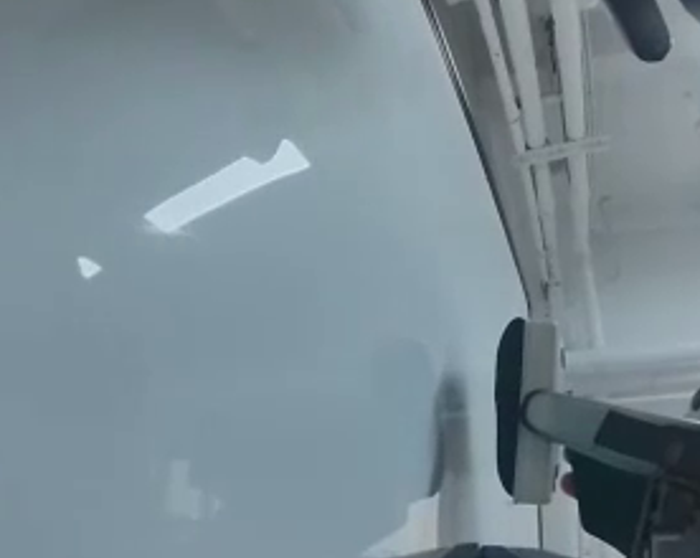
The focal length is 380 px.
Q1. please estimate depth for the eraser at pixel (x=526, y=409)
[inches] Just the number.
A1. 7.2

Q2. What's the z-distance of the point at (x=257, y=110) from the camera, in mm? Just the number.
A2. 125

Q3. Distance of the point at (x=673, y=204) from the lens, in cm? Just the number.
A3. 209.1

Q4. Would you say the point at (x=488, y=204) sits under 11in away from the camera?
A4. No.

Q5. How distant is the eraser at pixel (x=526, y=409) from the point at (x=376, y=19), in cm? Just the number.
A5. 24.2

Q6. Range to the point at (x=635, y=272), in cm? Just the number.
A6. 209.9

